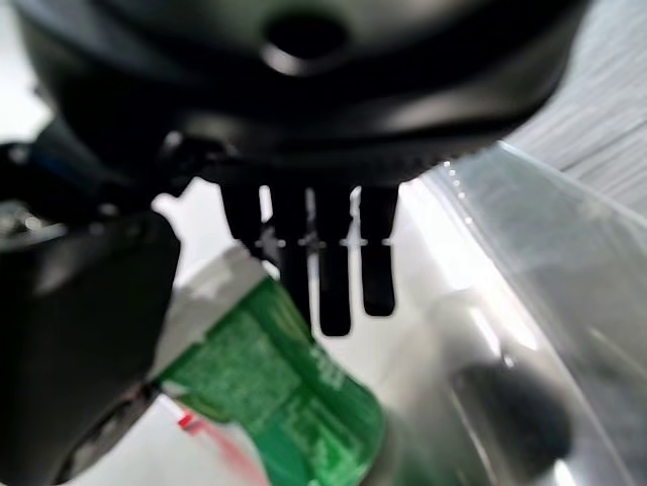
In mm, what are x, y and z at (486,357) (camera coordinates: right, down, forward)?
(69, 44, 129)

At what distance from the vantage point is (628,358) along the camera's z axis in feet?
0.38

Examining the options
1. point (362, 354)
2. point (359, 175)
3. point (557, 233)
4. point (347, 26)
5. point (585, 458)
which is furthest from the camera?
point (362, 354)

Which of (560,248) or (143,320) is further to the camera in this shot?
(560,248)

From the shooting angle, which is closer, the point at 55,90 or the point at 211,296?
the point at 55,90

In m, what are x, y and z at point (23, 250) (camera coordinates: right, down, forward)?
(-0.043, -0.001, 0.044)

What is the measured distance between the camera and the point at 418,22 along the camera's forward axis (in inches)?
1.70

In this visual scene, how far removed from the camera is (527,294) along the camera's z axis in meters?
0.12

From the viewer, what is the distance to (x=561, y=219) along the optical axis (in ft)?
0.47

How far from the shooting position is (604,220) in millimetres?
150

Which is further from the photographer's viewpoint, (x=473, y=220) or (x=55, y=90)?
(x=473, y=220)

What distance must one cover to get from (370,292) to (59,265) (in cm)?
10.0

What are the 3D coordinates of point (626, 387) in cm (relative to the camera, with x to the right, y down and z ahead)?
(11.2, 4.9, 11.2)

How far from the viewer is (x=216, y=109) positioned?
0.05 metres

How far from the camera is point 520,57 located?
0.154ft

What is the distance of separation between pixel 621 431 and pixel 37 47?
7.33 inches

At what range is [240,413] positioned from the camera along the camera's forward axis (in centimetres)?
8.2

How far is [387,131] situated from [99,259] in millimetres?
55

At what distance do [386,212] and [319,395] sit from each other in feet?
0.23

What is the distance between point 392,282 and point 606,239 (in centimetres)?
8.8

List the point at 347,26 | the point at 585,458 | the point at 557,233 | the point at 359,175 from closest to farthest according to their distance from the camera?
the point at 347,26 < the point at 359,175 < the point at 585,458 < the point at 557,233

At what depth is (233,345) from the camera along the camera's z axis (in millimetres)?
83

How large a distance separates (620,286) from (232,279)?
0.414 feet
